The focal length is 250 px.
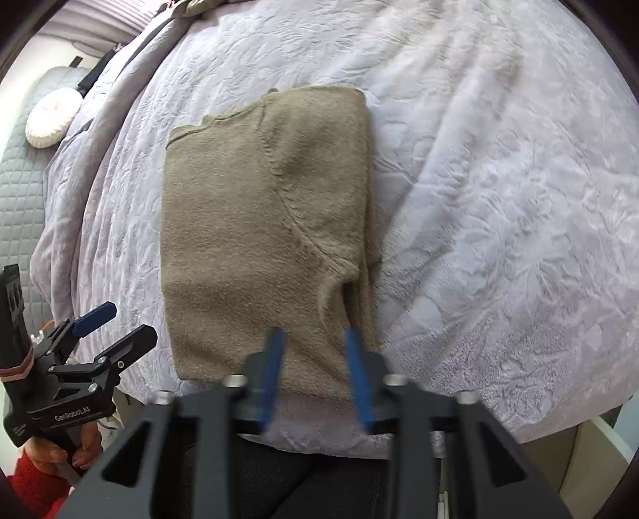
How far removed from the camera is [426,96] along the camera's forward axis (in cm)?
17.0

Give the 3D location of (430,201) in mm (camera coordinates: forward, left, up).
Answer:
(161, -87, 52)

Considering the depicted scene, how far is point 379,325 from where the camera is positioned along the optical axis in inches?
6.87

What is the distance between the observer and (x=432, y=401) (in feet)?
0.223

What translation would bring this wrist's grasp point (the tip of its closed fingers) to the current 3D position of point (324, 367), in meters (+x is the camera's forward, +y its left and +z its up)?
(0.041, -0.007, -0.033)

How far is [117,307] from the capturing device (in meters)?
0.351

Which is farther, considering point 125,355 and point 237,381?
point 125,355

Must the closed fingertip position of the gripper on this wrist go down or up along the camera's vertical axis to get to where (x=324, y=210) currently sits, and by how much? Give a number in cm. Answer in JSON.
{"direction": "up", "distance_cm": 7.8}

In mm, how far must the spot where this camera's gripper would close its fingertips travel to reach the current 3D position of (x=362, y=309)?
48

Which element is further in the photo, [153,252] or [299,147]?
[153,252]

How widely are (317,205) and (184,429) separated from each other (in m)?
0.150

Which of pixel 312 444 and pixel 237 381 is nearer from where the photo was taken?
pixel 237 381

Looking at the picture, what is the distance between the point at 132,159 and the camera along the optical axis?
1.143ft

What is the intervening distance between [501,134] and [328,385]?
25.3 cm

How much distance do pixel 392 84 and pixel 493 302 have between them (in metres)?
0.216

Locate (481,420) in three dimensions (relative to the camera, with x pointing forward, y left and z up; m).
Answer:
(0.054, -0.054, -0.047)

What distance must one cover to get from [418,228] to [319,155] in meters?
0.089

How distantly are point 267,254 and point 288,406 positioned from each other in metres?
0.143

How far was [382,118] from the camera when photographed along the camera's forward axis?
0.587ft

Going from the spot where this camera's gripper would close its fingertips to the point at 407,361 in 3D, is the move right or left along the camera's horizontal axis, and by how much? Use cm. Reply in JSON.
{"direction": "right", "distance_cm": 6.9}

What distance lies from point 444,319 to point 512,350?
2.47 inches

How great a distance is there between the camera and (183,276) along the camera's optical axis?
0.689 ft

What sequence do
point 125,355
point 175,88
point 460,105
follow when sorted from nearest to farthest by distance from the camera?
1. point 125,355
2. point 460,105
3. point 175,88

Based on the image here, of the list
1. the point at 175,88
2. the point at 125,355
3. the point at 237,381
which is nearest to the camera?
the point at 237,381

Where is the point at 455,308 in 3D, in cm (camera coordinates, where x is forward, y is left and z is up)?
(14.9, -9.9, -2.5)

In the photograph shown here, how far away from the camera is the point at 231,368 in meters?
0.195

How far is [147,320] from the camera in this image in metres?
0.308
